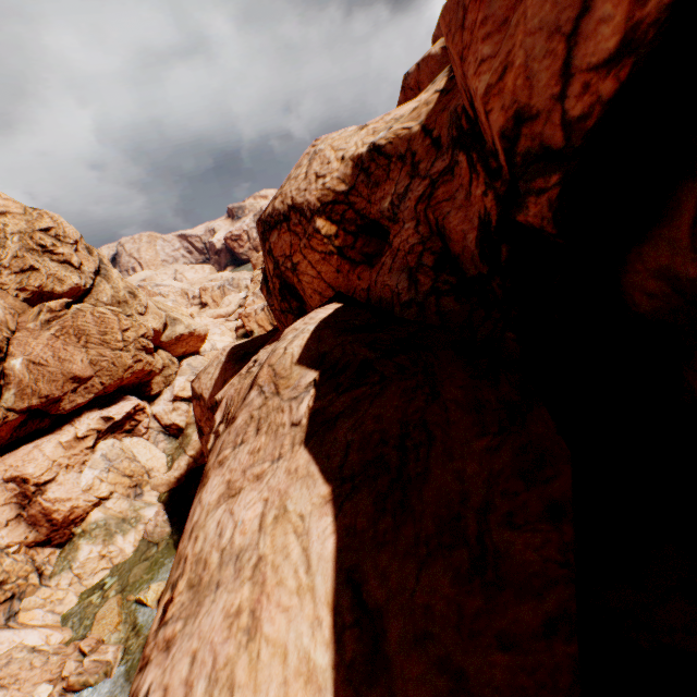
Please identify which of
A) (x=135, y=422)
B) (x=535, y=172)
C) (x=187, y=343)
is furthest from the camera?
(x=187, y=343)

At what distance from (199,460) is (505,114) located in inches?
1630

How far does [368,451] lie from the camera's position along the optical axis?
670 cm

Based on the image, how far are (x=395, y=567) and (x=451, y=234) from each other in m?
8.09

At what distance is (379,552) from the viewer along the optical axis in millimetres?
5430

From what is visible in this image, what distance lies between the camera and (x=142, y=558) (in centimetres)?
2950

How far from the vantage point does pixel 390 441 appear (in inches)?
260

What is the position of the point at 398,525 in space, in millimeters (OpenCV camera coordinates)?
(788, 2813, 5539)

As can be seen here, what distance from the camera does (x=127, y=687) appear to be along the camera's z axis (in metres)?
19.4

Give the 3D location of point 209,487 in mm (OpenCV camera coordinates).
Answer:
(-3558, 3558, 8930)

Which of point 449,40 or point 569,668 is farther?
point 449,40

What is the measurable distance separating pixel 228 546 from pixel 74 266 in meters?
42.0

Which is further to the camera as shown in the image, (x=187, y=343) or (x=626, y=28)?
(x=187, y=343)

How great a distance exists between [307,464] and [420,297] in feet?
19.3

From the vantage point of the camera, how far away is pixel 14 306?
33469 mm

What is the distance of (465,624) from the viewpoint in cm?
457

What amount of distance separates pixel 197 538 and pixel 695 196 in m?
11.0

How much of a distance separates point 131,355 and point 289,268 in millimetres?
31129

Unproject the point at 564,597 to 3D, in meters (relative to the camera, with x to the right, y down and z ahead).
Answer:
(2.84, 3.26, 4.57)

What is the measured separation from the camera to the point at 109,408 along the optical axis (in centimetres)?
3669

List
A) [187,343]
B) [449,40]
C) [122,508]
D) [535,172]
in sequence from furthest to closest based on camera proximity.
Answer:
[187,343]
[122,508]
[449,40]
[535,172]

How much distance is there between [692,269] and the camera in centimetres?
558

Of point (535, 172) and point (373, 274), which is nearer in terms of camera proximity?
point (535, 172)
